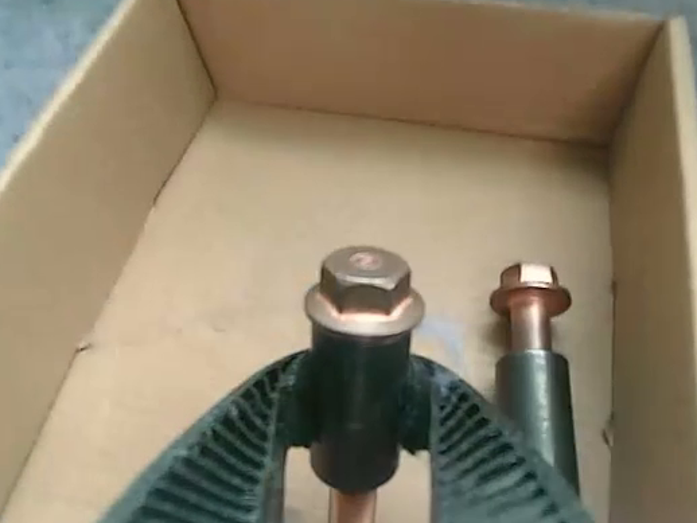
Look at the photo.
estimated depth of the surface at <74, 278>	6.6 inches
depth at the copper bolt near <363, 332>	3.8 inches
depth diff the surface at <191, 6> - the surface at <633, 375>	2.0 inches
